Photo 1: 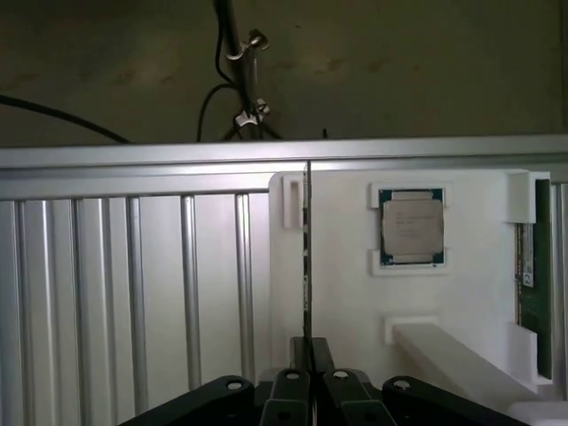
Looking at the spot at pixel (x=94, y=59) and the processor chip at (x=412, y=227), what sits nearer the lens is the processor chip at (x=412, y=227).
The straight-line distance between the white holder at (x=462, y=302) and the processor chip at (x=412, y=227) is 7.2 cm.
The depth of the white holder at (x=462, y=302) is 25.4 cm.
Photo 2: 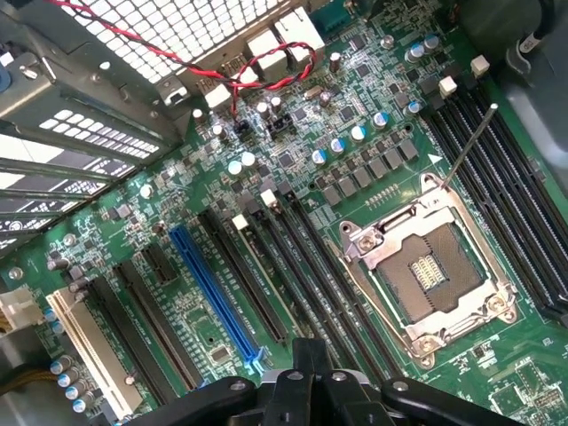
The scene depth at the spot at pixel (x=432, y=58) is 20.6 cm.
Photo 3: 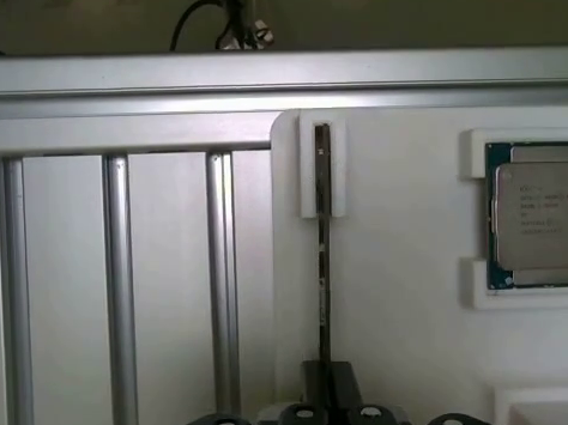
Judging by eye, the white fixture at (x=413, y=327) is 17.6 cm from the camera.
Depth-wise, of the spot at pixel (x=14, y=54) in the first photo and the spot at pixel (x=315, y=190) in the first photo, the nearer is the spot at pixel (x=315, y=190) in the first photo.
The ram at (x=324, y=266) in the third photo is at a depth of 17.1 cm.
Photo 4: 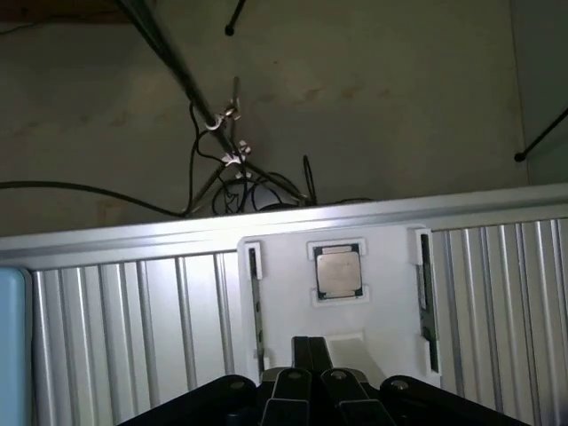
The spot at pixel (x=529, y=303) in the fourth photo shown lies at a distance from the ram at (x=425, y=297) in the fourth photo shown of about 12.8 cm.
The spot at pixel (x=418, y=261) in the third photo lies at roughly 17.6 cm from the camera.
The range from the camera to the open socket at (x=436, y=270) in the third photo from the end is 20.9 cm.
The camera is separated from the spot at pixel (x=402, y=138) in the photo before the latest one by 17.5 cm.
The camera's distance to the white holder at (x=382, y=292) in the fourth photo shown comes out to 35.6 cm.
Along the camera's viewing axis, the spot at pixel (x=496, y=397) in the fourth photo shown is 36.8 cm out.
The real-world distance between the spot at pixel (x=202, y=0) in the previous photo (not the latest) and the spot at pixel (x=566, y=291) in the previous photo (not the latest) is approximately 103.0 cm.
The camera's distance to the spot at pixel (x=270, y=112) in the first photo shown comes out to 112.3 cm.
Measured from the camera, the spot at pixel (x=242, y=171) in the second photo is 20.9 cm away.
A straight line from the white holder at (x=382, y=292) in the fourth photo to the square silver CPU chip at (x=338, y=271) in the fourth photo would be 5.5 cm long.
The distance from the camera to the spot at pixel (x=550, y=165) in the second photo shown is 20.2 cm.
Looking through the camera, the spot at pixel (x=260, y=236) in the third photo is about 18.2 cm away.
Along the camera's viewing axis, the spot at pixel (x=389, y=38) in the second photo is 20.5 cm out.
